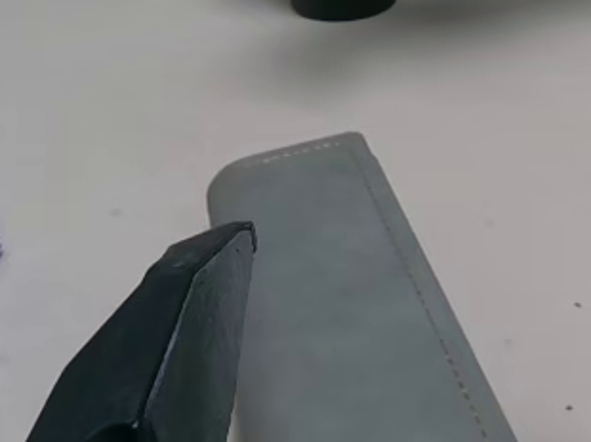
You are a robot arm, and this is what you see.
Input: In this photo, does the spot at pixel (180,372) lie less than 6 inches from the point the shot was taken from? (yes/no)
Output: Yes
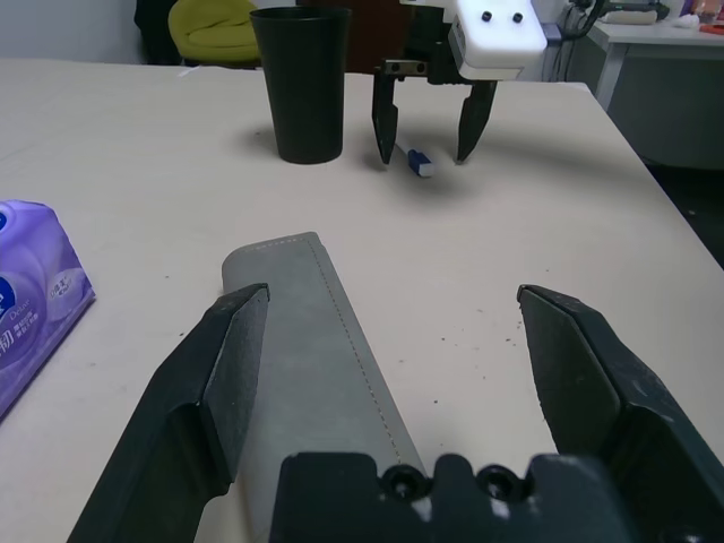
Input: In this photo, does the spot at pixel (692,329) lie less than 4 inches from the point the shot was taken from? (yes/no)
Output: No
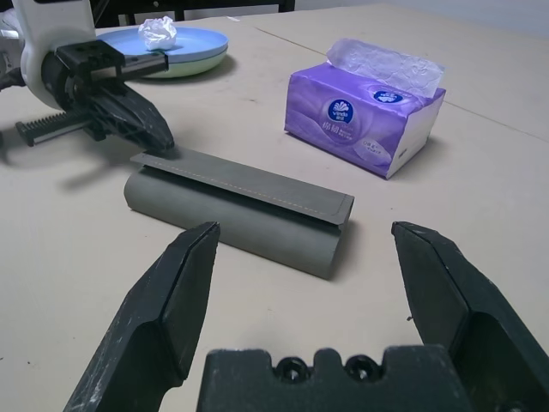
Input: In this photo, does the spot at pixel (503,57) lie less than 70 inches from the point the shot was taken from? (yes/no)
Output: Yes
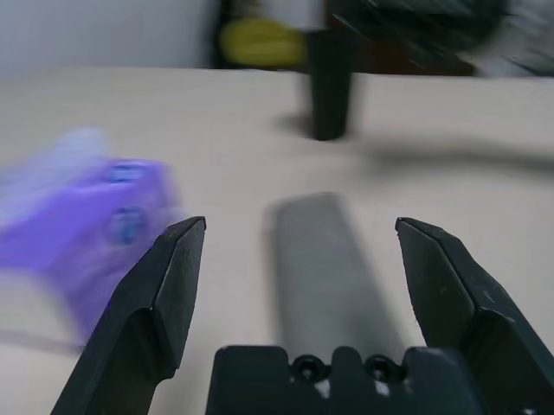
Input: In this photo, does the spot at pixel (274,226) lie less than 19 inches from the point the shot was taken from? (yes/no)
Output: Yes
